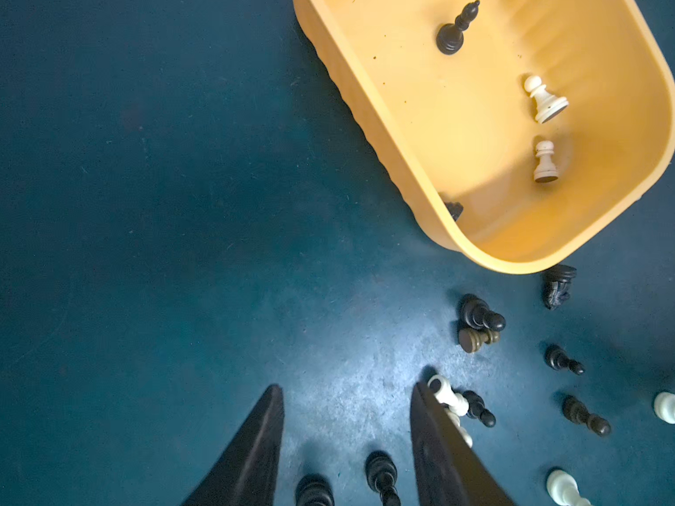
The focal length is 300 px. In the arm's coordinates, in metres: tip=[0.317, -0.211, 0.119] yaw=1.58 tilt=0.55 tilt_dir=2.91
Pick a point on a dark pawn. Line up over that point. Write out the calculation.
Dark pawn: at (450, 35)
Where the gripper would land: (323, 329)
Error right in the image: about 0.087 m
Error up in the image: about 0.190 m
Image right, in the arm's axes = (cos(yaw), sin(yaw)) = (cos(1.58), sin(1.58)) = (-0.009, 1.000)
Image up, in the arm's axes = (-sin(yaw), cos(yaw)) = (-1.000, -0.009)
Move = error right * image right + error up * image up = 0.087 * (-0.009, 1.000) + 0.190 * (-1.000, -0.009) = (-0.191, 0.085) m
Target = tip + move = (0.317, -0.211) + (-0.191, 0.085) = (0.126, -0.126) m
Length of the move = sqrt((-0.191)^2 + 0.085^2) = 0.209 m
Lined up before the move (within 0.02 m)? 0.209 >= 0.02, so no
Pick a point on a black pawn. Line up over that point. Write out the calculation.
Black pawn: at (576, 413)
Where the gripper would land: (323, 329)
Error right in the image: about 0.185 m
Error up in the image: about -0.062 m
Image right, in the arm's axes = (cos(yaw), sin(yaw)) = (cos(1.58), sin(1.58)) = (-0.009, 1.000)
Image up, in the arm's axes = (-sin(yaw), cos(yaw)) = (-1.000, -0.009)
Move = error right * image right + error up * image up = 0.185 * (-0.009, 1.000) + (-0.062) * (-1.000, -0.009) = (0.060, 0.186) m
Target = tip + move = (0.317, -0.211) + (0.060, 0.186) = (0.377, -0.025) m
Length of the move = sqrt(0.060^2 + 0.186^2) = 0.195 m
Lined up before the move (within 0.02 m)? 0.195 >= 0.02, so no
